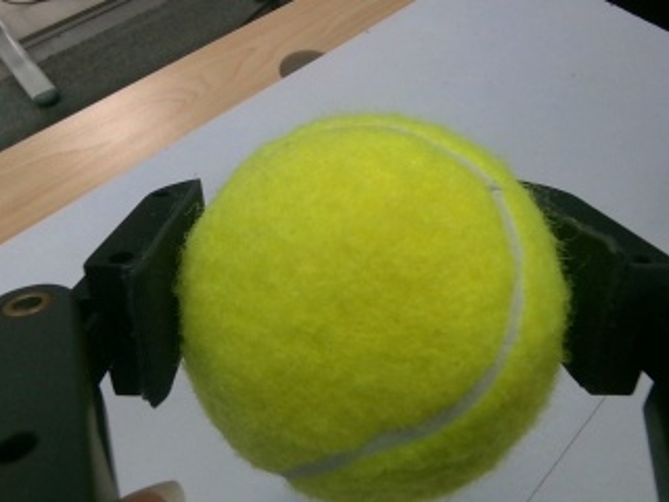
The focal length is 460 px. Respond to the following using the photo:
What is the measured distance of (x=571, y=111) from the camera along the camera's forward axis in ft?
1.14

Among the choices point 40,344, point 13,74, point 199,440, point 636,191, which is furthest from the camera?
point 13,74

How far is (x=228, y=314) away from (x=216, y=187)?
236 millimetres

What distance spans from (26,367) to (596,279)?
94 millimetres

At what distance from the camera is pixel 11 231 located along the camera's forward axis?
303mm

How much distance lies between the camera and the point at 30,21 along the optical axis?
1480 millimetres

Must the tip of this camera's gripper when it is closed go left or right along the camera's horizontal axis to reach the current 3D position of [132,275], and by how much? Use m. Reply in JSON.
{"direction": "left", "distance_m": 0.036}

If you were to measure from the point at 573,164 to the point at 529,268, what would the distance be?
286mm

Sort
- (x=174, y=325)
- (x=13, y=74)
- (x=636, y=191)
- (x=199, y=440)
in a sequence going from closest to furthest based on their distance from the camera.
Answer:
1. (x=174, y=325)
2. (x=199, y=440)
3. (x=636, y=191)
4. (x=13, y=74)

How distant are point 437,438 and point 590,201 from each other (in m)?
0.28

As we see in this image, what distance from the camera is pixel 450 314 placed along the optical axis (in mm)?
70

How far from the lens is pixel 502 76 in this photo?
365mm

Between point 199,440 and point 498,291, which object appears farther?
point 199,440

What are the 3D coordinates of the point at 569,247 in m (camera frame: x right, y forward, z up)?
(0.048, 0.093, 0.001)

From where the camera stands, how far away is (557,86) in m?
0.36

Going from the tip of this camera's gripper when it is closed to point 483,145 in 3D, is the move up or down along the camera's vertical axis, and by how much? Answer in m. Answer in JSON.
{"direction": "up", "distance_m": 0.071}

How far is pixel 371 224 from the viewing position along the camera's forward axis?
0.235 ft

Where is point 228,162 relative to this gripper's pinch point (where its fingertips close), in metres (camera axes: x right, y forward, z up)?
(-0.075, 0.203, 0.056)

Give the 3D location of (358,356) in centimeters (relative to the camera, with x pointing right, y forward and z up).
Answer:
(0.4, 6.9, -1.6)

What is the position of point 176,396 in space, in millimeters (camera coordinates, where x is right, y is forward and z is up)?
(-80, 229, -74)

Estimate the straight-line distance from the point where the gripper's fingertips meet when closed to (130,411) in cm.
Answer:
17.8

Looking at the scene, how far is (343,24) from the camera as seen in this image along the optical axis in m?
0.43

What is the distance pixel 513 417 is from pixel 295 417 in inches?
1.38

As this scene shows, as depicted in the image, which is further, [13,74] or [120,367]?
[13,74]

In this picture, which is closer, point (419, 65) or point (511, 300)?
point (511, 300)

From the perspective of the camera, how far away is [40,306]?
7.3 centimetres

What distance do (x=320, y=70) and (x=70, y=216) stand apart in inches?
8.44
